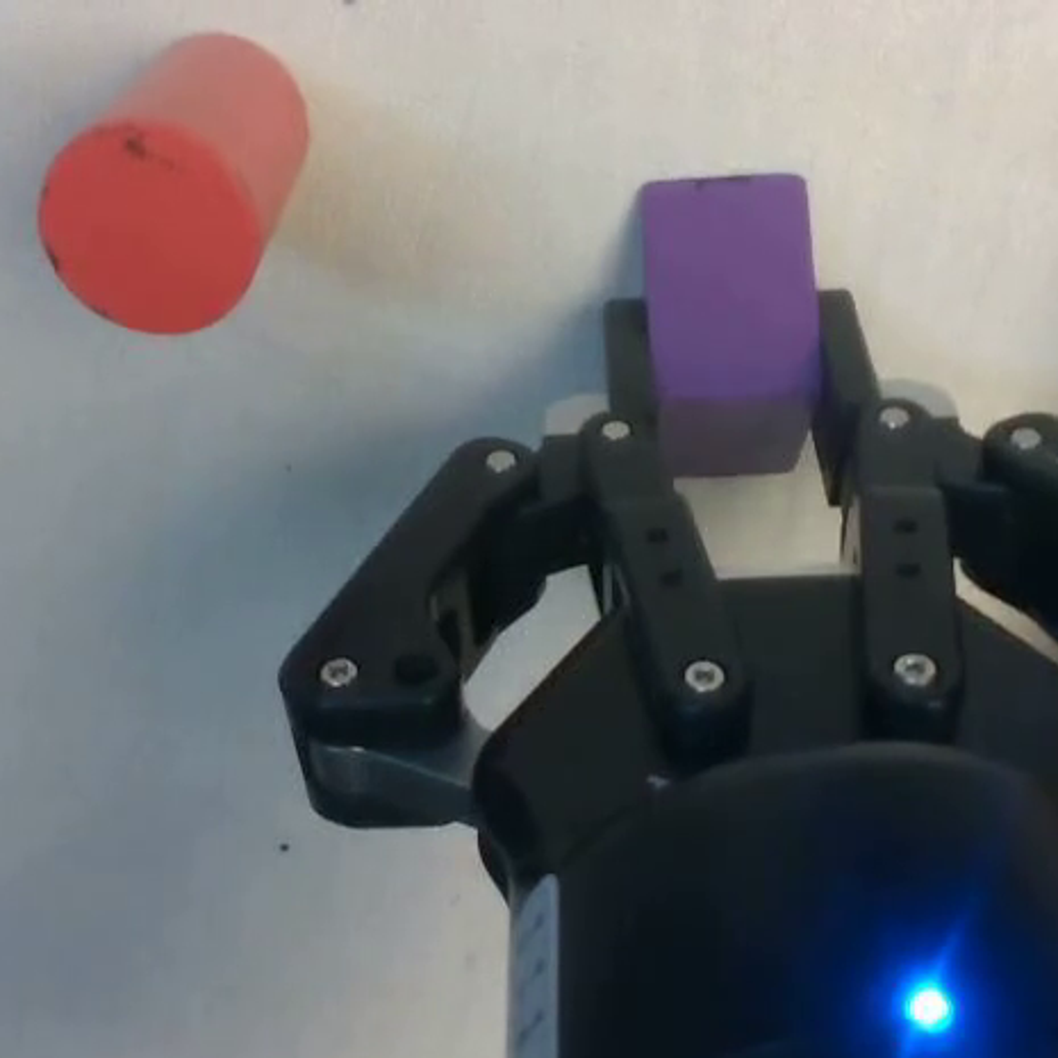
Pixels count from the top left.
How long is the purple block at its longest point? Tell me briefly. At full length, the purple block measures close to 53mm.
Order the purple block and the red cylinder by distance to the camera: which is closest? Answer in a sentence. When the purple block and the red cylinder are compared by distance to the camera, the closer is the red cylinder.
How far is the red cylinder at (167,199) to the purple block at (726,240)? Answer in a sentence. distance from the red cylinder at (167,199) to the purple block at (726,240) is roughly 99mm
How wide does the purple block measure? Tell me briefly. Measured across, the purple block comes to 28mm.
